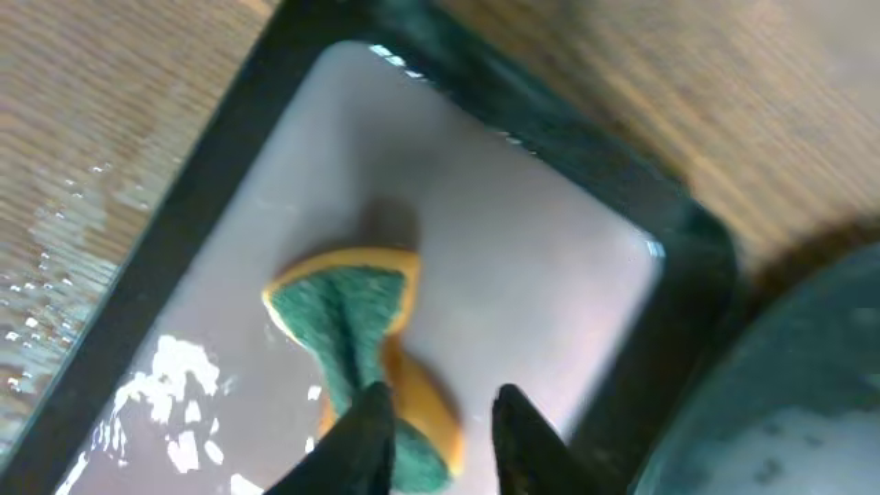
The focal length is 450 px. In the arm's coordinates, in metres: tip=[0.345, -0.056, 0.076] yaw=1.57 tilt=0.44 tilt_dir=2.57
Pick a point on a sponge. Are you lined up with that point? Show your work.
Sponge: at (349, 310)
Going straight down, the gripper lands at: (392, 322)
Offset right in the image ≈ -0.015 m
Offset up in the image ≈ 0.005 m
Image right, in the arm's axes = (cos(yaw), sin(yaw)) = (cos(1.57), sin(1.57)) = (0.001, 1.000)
Image up, in the arm's axes = (-sin(yaw), cos(yaw)) = (-1.000, 0.001)
Move = offset right · image right + offset up · image up = -0.015 · (0.001, 1.000) + 0.005 · (-1.000, 0.001) = (-0.005, -0.015) m
Goal = tip + move = (0.345, -0.056) + (-0.005, -0.015) = (0.340, -0.071) m
Length of the move = √((-0.005)² + (-0.015)²) = 0.016 m
Lined up (within 0.02 m)? 0.016 < 0.02, so yes
